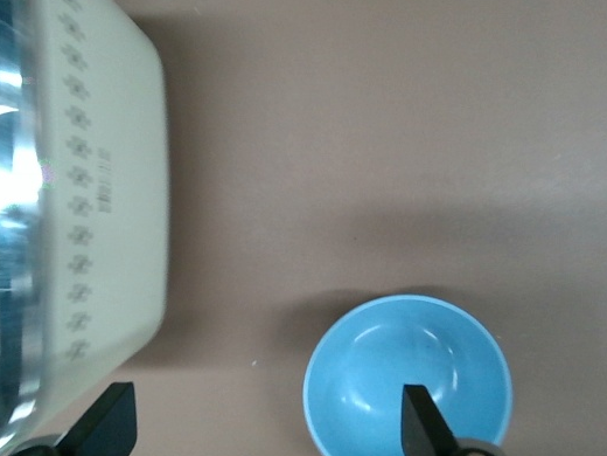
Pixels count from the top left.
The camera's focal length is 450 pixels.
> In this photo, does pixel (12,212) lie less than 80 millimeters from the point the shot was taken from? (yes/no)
no
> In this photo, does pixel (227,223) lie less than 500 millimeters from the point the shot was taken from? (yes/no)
yes
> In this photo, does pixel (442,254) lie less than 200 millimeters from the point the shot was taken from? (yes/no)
no
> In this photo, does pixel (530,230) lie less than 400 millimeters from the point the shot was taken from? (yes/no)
yes
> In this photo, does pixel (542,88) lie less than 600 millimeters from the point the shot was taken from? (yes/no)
yes
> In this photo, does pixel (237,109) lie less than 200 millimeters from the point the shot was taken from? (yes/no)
no
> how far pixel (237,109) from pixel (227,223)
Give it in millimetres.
84
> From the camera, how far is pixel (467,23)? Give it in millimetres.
329
